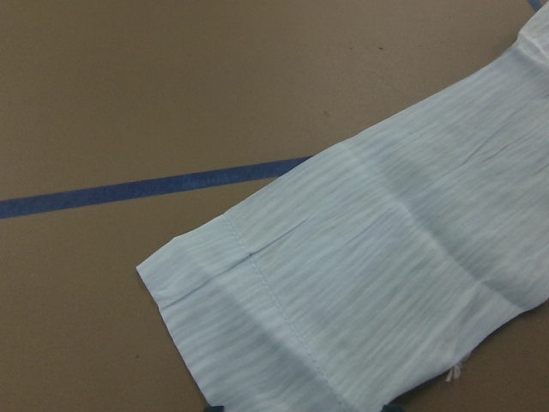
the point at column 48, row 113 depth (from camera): 22.0 cm
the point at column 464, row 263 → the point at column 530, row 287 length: 3.5 cm
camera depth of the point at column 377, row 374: 17.5 cm
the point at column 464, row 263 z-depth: 20.2 cm
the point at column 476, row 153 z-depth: 23.5 cm
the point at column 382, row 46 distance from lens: 26.8 cm
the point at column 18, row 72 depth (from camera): 23.0 cm
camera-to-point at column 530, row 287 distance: 20.0 cm
